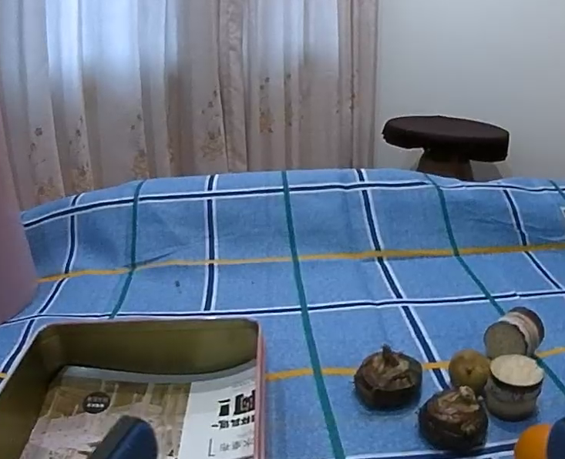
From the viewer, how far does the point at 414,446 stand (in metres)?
0.225

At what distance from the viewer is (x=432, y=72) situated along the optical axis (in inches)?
95.47

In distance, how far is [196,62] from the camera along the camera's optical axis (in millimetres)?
1397

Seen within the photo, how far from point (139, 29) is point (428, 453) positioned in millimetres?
1293

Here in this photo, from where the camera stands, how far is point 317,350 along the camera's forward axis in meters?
0.312

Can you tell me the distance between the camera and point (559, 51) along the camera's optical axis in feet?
6.772

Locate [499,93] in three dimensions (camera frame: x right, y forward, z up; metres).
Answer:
(1.150, 2.300, 0.773)

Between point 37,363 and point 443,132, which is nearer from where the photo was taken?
point 37,363

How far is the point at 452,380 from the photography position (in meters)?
0.264

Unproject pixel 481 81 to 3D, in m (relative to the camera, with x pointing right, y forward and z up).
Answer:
(1.050, 2.324, 0.839)

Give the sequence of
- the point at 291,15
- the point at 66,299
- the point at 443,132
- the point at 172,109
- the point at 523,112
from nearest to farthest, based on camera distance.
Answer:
the point at 66,299 → the point at 172,109 → the point at 291,15 → the point at 443,132 → the point at 523,112

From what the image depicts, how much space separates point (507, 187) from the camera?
46.4cm

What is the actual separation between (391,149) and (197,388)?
7.938ft

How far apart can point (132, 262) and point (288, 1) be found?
1.637 meters

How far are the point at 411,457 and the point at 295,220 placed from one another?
0.899 feet

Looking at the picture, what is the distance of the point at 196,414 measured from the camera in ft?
0.845

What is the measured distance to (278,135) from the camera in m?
1.866

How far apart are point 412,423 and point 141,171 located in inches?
47.50

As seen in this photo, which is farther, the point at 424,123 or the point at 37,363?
the point at 424,123

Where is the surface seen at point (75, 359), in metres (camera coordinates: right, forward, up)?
(-0.141, 0.287, -0.082)

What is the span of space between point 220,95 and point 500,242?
4.287ft

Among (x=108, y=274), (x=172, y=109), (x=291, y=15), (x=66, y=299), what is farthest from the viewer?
(x=291, y=15)
